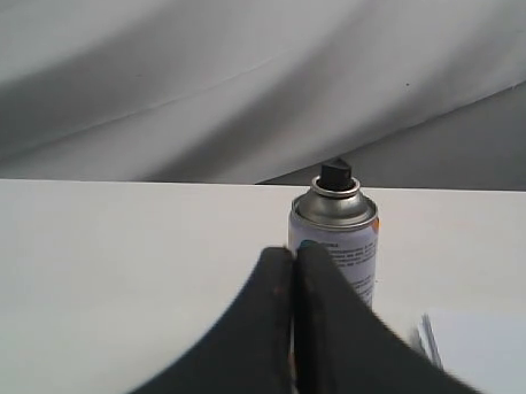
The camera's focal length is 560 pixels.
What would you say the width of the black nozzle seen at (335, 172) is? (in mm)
approx. 20 mm
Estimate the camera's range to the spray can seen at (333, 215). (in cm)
approx. 34.9 cm
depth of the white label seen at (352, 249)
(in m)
approx. 0.349 m
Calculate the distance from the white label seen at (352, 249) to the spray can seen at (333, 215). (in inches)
approx. 0.9 in
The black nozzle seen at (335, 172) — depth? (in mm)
approx. 355 mm
